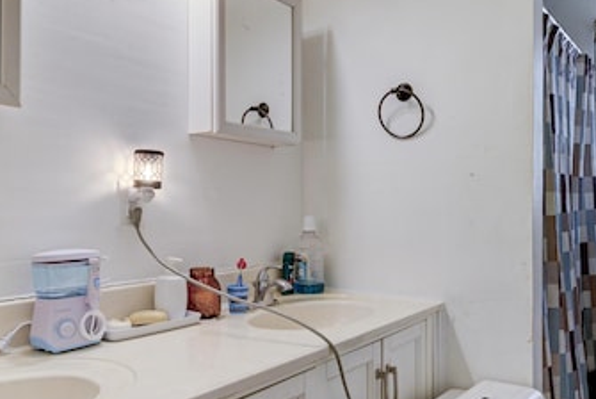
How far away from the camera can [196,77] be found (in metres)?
1.63

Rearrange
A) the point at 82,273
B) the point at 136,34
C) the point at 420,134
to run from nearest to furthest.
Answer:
1. the point at 82,273
2. the point at 136,34
3. the point at 420,134

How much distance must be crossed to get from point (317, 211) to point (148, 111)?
2.51 ft

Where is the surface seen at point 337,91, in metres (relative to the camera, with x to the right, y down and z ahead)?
(0.15, -0.39, 2.02)

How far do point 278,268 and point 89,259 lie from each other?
29.9 inches

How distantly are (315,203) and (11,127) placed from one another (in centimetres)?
109

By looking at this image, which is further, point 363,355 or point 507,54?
point 507,54

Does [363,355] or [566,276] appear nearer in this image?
[363,355]

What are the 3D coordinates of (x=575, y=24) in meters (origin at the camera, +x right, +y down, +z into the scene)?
(1.58, -0.98, 3.04)

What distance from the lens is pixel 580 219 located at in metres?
2.38

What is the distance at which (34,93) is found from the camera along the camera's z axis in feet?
4.19

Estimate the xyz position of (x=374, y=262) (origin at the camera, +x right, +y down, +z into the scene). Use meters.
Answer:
(0.28, 0.23, 1.88)

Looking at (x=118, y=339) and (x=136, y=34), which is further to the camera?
(x=136, y=34)

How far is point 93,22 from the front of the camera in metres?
1.42

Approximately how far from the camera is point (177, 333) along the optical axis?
4.39ft

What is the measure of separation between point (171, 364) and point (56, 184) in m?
0.54

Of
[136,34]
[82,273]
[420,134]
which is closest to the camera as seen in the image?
[82,273]

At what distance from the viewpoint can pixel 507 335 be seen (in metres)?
1.60

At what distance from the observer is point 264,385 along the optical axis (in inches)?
39.5

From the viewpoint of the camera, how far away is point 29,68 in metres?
1.27

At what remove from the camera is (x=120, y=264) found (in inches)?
55.8

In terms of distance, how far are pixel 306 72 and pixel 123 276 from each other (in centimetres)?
109

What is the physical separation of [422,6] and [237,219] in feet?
3.16
